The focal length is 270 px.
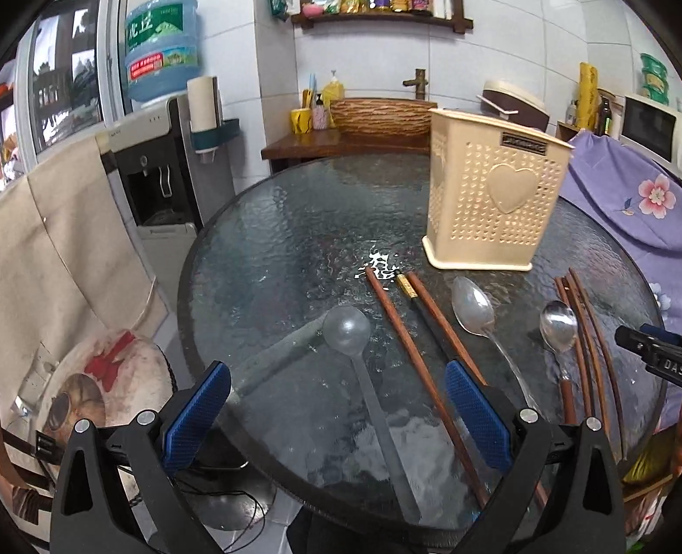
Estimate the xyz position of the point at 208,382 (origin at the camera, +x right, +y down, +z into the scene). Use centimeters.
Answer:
(-5.0, 4.0, 8.6)

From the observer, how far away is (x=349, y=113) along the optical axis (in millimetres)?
737

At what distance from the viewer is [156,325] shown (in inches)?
37.27

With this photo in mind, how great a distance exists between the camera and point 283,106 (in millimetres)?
898

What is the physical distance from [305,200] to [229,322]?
10.28 inches

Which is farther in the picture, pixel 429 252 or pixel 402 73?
pixel 402 73

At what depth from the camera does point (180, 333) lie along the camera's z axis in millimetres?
211

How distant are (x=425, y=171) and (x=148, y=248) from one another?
3.234 feet

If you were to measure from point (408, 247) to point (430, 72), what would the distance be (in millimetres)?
1085

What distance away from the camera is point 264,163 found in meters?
0.884

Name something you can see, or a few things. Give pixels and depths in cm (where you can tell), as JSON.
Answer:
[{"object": "cushioned chair", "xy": [100, 383]}, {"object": "grey long-handled spoon", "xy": [348, 331], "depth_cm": 20.6}, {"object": "wooden sink counter", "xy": [374, 118], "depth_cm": 71.1}, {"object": "cream perforated utensil holder", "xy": [492, 209], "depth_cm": 22.0}, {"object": "round glass table", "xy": [274, 235]}, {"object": "water dispenser", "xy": [156, 179]}]

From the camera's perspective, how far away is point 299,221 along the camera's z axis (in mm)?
364

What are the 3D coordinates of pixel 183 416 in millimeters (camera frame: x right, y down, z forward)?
(-50, 44, 66)

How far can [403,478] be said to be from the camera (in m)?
0.122

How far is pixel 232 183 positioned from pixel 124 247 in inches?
19.46

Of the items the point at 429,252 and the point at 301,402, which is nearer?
the point at 301,402

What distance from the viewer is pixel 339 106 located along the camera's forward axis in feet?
2.436

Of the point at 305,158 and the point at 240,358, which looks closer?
the point at 240,358
